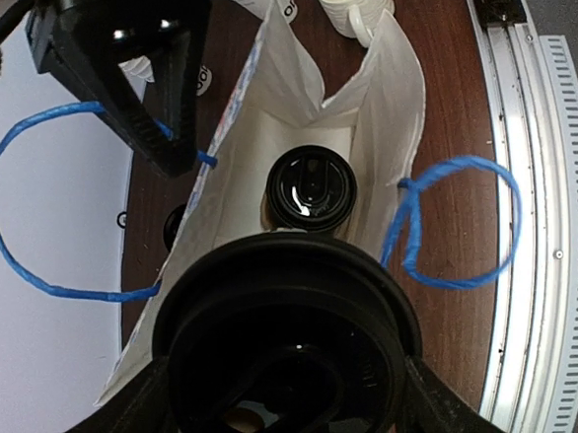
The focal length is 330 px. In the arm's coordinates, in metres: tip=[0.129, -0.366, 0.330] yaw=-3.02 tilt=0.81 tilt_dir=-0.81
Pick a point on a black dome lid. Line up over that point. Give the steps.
Black dome lid: pixel (289, 325)
Going straight down, the gripper lands at: (286, 378)
Error right in the image ≈ 0.009 m
Error up in the image ≈ 0.020 m
Image right, in the arm's axes = (cos(yaw), sin(yaw)) = (cos(-3.02), sin(-3.02)) = (-0.993, -0.121)
Image up, in the arm's axes = (-sin(yaw), cos(yaw)) = (0.121, -0.993)
Move = error right × image right + error up × image up = 0.009 × (-0.993, -0.121) + 0.020 × (0.121, -0.993) = (-0.007, -0.021) m
Target = tip + move = (0.129, -0.366) + (-0.007, -0.021) = (0.122, -0.387) m
Length of the move = √((-0.007)² + (-0.021)²) = 0.022 m
Already lined up (within 0.02 m)? 0.022 ≥ 0.02, so no
